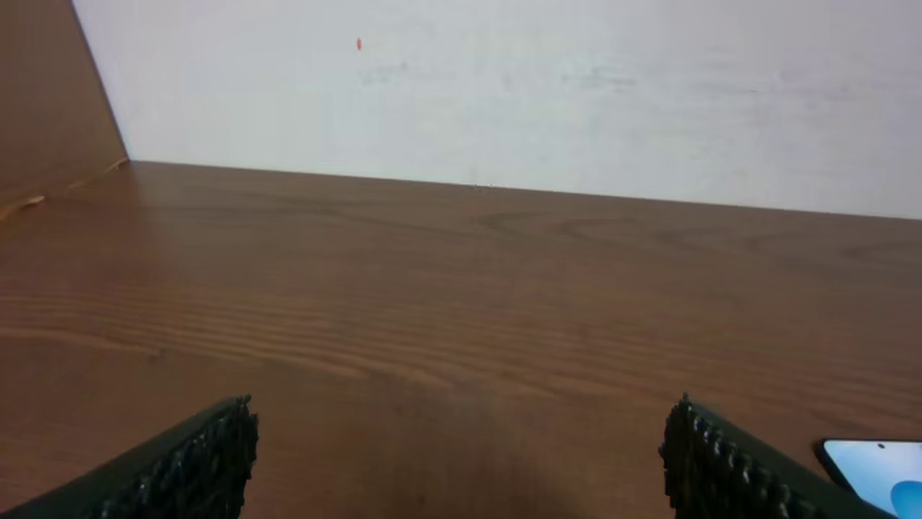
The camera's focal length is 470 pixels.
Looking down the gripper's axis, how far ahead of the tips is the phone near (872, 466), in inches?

The phone near (872, 466) is 4.6 inches ahead.

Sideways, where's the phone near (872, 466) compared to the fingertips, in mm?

About 235 millimeters right, I think.

